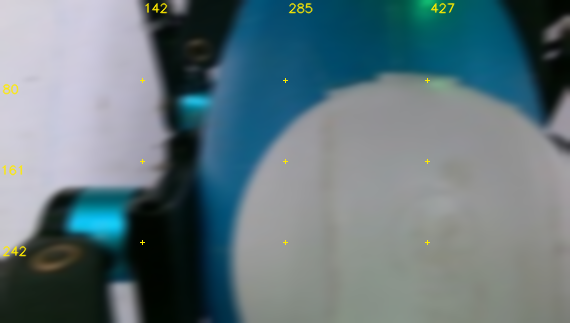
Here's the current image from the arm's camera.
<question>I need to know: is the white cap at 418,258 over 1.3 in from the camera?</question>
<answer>yes</answer>
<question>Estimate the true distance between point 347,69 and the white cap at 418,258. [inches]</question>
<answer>Looks like 1.2 in.</answer>
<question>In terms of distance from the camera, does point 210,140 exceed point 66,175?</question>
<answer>no</answer>
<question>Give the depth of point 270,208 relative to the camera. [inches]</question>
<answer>2.5 in, roughly.</answer>
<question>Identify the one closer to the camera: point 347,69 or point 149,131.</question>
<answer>Looks like point 347,69.</answer>
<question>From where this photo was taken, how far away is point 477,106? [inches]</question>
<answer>About 2.4 in.</answer>
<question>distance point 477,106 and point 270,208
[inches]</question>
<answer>1.1 in</answer>
